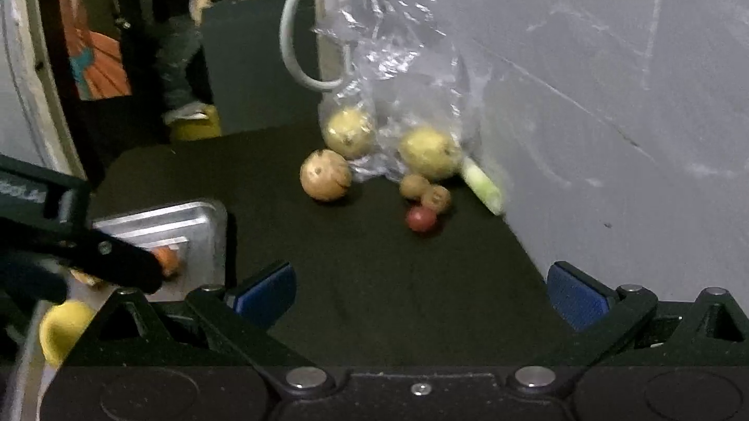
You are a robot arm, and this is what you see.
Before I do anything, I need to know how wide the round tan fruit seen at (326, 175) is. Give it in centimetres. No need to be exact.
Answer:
I'd say 5 centimetres.
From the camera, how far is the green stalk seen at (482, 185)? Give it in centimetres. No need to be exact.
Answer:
It's about 37 centimetres away.
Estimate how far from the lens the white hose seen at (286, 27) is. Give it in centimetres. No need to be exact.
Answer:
I'd estimate 56 centimetres.
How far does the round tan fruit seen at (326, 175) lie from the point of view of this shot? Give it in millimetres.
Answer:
The depth is 357 millimetres.
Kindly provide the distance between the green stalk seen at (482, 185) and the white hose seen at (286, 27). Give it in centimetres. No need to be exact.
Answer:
Straight line: 41 centimetres.
